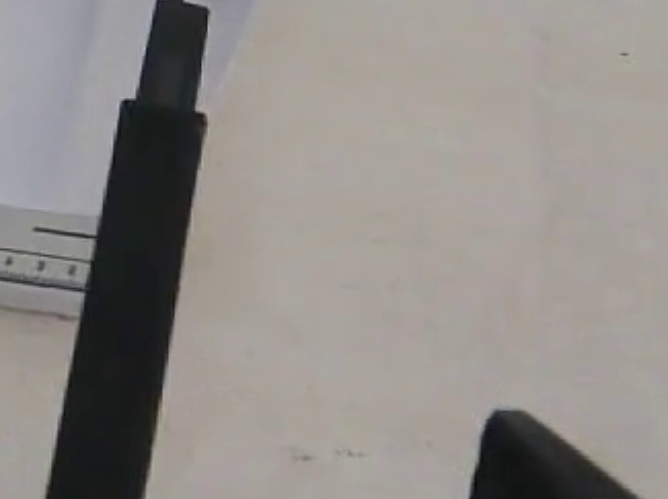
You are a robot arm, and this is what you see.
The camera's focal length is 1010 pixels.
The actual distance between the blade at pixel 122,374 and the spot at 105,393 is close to 5 mm.
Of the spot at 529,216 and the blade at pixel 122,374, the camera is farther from the spot at 529,216.
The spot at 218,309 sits 357 mm from the camera.
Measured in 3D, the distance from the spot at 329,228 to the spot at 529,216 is 75 mm.
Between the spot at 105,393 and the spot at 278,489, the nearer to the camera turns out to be the spot at 105,393.
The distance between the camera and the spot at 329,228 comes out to 373 mm.
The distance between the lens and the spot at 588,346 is 381 mm.
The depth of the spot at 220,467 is 344 mm.
